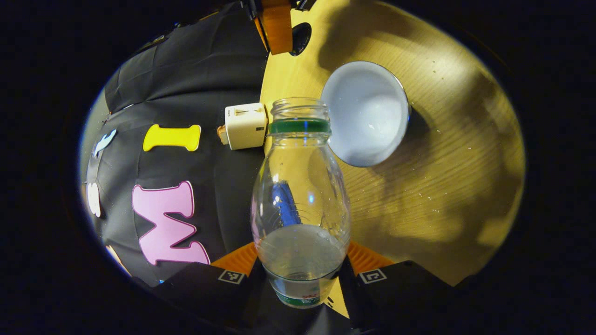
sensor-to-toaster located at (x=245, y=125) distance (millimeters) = 483
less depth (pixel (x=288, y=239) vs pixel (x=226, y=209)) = pixel (x=288, y=239)
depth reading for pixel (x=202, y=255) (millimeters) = 312
